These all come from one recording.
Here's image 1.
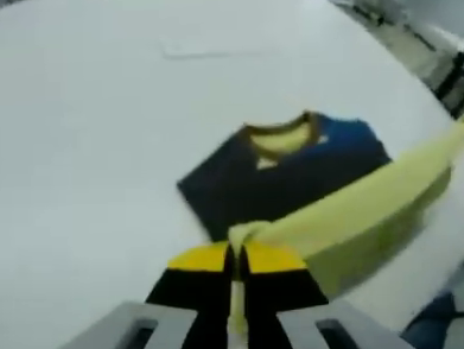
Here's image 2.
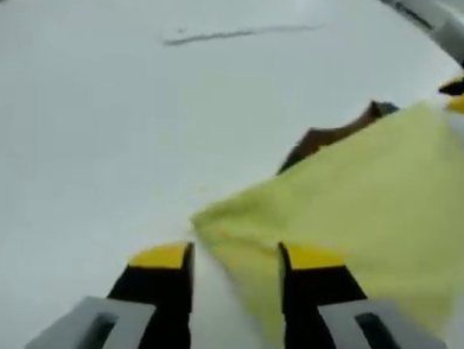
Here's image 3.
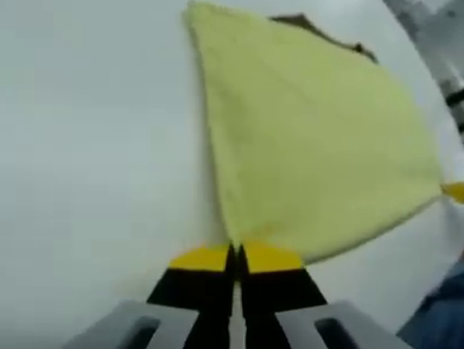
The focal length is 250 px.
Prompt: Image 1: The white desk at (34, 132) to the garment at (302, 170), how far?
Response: 40.7 cm

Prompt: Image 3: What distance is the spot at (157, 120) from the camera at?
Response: 13.5 cm

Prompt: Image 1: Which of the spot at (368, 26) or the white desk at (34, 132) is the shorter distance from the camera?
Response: The white desk at (34, 132)

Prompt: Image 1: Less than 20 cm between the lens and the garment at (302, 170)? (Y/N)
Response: N

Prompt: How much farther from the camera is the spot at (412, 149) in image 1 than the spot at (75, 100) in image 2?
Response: 18.4 cm

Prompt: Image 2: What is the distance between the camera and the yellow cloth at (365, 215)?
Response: 19.6 cm

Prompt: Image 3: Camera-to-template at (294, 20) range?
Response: 22.7 cm

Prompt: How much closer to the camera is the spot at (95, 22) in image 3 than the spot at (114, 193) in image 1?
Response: 15.1 cm

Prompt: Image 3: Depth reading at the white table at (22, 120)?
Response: 9.8 cm

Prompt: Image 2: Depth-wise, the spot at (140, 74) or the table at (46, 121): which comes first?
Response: The table at (46, 121)

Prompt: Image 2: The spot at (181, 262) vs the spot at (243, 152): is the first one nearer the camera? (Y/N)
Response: Y

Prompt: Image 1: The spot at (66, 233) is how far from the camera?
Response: 24.5 cm

